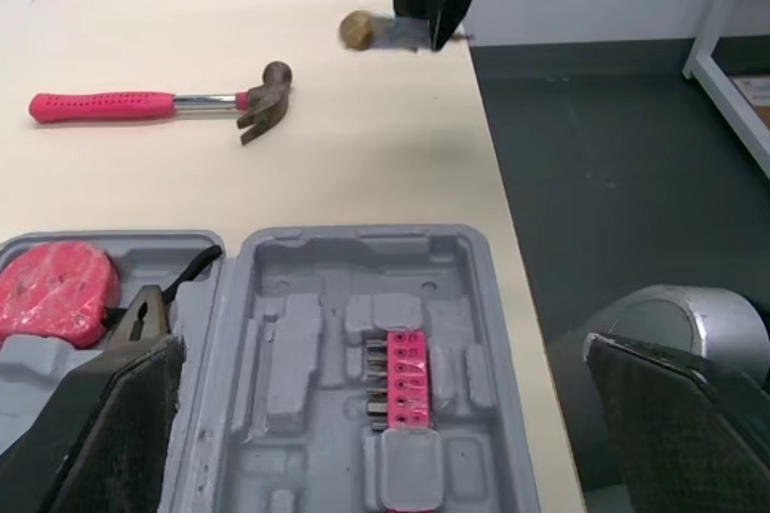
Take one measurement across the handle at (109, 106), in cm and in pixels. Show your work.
Real span ≈ 10.1 cm
Endpoints: (28, 108), (173, 105)
Span in pixels = sqrt((173 - 28)^2 + (108 - 105)^2) = 145 px
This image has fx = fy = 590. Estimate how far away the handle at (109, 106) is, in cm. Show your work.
Depth = focal length * real span / span in pixels = 590 * 10.1 / 145 = 41.1 cm
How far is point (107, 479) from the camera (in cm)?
6.8
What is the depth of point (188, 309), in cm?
26.5
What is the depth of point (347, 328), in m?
0.251
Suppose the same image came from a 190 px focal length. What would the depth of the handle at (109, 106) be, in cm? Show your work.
Depth = focal length * real span / span in pixels = 190 * 10.1 / 145 = 13.2 cm
